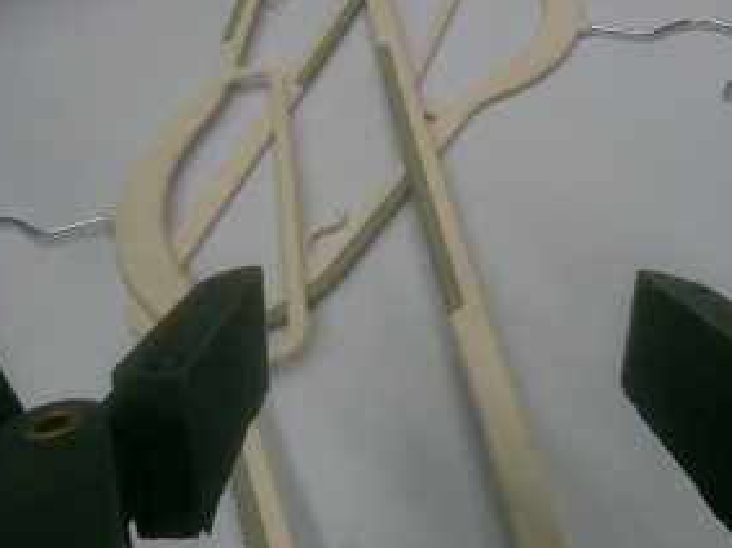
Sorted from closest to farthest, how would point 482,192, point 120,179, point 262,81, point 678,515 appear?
point 678,515, point 482,192, point 120,179, point 262,81

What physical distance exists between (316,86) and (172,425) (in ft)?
0.730

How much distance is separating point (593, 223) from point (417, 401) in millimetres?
94

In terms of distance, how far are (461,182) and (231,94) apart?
122mm

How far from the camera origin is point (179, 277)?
0.211 m

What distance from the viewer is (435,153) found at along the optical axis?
0.229 m

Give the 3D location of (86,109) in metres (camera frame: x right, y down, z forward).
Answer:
(-0.134, -0.079, 0.275)

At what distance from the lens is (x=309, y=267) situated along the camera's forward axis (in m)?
0.208

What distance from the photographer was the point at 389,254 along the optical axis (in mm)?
208

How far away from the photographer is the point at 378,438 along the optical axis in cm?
17.2

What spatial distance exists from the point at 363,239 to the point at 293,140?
65 mm

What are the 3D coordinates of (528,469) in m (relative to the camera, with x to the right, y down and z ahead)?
(0.047, 0.056, 0.159)

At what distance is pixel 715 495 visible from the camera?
0.075 metres

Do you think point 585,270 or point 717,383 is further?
point 585,270

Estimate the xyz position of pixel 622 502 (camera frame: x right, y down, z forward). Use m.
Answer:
(0.071, 0.064, 0.153)

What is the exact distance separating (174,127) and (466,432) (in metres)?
0.186

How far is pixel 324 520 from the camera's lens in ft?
0.530

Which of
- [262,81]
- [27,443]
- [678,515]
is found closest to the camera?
[27,443]

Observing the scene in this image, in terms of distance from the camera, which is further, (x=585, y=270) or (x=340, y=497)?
(x=585, y=270)

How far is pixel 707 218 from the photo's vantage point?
199 mm

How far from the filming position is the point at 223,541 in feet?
0.533

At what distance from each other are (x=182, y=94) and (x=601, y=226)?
0.200 meters

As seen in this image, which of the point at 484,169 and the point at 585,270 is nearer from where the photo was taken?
the point at 585,270
